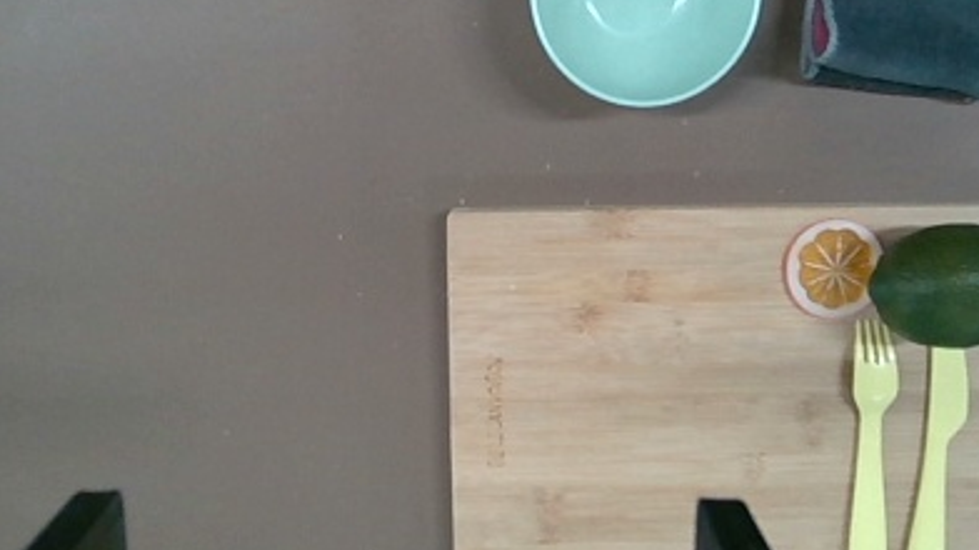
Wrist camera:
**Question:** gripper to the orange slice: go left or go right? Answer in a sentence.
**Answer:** Measured against the claw, the orange slice lies right.

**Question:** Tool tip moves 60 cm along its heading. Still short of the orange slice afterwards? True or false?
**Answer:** false

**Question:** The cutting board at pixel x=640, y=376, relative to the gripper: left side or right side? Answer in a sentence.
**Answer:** Compared with the jaws, the cutting board is off to the right.

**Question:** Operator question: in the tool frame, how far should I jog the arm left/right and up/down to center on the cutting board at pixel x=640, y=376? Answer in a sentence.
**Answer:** The sideways and vertical offset from the gripper's axis to the cutting board at pixel x=640, y=376 is 10.7 cm right and 10.9 cm down.

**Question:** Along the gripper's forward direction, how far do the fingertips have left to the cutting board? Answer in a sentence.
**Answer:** The fingertips would draw even with the cutting board after a forward move of 39.7 cm.

